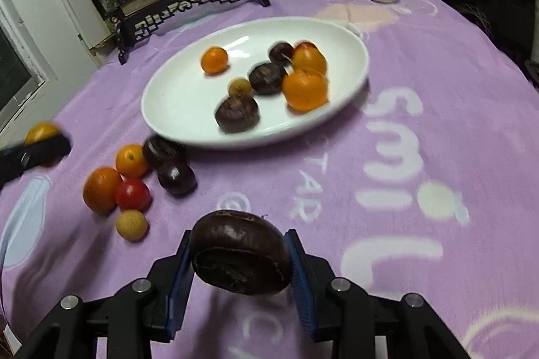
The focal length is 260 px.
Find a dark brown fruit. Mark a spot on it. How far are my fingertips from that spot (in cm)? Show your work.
Where the fingertips would meet: at (244, 243), depth ~ 12.9 cm
Dark brown fruit: at (240, 254), depth ~ 8.8 cm
Forward = object depth - fingertip depth = 8.8 - 12.9 = -4.1 cm
Right of the fingertips ~ -0.2 cm
Down from the fingertips ~ -0.7 cm
Distance = sqrt(forward**2 + right**2 + down**2) = sqrt((-4.1)**2 + (-0.2)**2 + (-0.7)**2) = 4.2 cm
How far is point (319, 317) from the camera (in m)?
0.065
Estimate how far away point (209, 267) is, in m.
0.096
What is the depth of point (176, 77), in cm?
31.7
